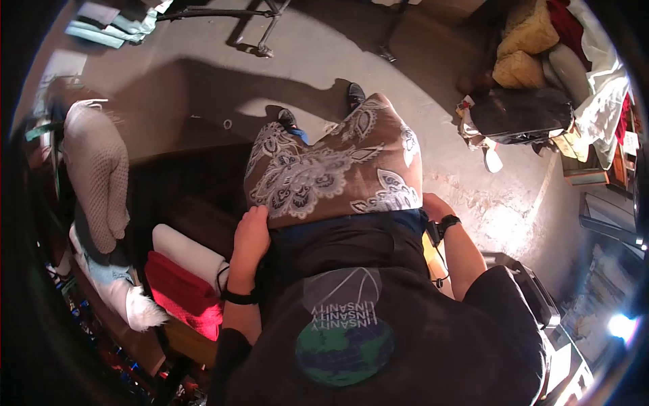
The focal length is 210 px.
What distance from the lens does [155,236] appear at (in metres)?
0.409

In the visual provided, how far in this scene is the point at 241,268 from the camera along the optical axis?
1.195 ft

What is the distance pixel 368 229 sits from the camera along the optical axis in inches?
14.96

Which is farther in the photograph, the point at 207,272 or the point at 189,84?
the point at 189,84

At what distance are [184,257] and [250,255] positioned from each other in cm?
23.2

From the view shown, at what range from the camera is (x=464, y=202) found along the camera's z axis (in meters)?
1.185

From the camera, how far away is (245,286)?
35.7 cm

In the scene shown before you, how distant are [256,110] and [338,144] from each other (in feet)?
2.610

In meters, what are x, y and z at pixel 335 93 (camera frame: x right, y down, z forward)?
(0.002, -0.574, 1.059)

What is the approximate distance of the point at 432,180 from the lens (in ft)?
3.786

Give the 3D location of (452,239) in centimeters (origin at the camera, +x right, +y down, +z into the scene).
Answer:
(28.7, 10.5, 44.0)

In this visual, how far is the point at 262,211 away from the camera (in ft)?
1.444

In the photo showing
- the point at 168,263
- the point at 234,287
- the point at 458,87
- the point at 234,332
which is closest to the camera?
the point at 234,332

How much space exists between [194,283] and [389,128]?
0.655 metres

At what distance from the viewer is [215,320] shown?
431 millimetres

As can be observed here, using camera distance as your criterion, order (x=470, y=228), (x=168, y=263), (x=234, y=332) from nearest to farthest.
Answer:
(x=234, y=332), (x=168, y=263), (x=470, y=228)

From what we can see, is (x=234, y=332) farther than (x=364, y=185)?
No

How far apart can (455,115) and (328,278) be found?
122.9 centimetres

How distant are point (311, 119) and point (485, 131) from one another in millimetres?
1049

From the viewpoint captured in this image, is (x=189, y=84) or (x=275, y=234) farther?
(x=189, y=84)

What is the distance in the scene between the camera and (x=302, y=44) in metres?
0.979

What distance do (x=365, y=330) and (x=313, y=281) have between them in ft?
0.365

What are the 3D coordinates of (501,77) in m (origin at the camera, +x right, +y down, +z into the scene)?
(0.799, -0.564, 0.619)
